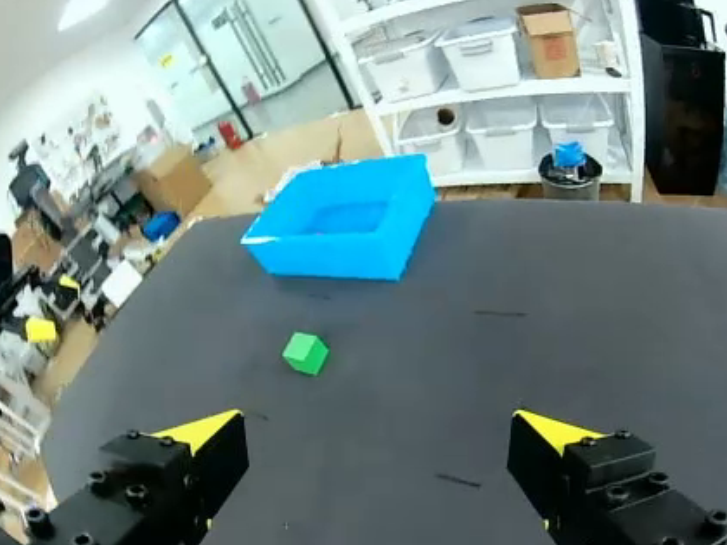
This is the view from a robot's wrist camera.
(1) Is pixel <298, 346> farther from the camera than pixel <400, 85>, or is it the other way around?
(1) pixel <400, 85>
(2) pixel <298, 346>
Solution: (1) pixel <400, 85>
(2) Is pixel <402, 215> farther from the camera than pixel <667, 182>, or is it the other way around?
(1) pixel <667, 182>
(2) pixel <402, 215>
Solution: (1) pixel <667, 182>
(3) Is pixel <502, 428> farther from the camera than pixel <308, 459>, or is it the other way around?
(1) pixel <308, 459>
(2) pixel <502, 428>
Solution: (1) pixel <308, 459>
(4) Depth of pixel <476, 12> from the viewer?
(1) 284.2 cm
(2) 134.5 cm
(3) 600.6 cm
(4) 63.6 cm
Solution: (2) 134.5 cm
(5) Please compute the straight-line distance between pixel <476, 12> and pixel <502, 428>.
(1) 262.7 cm
(2) 178.6 cm
Solution: (2) 178.6 cm
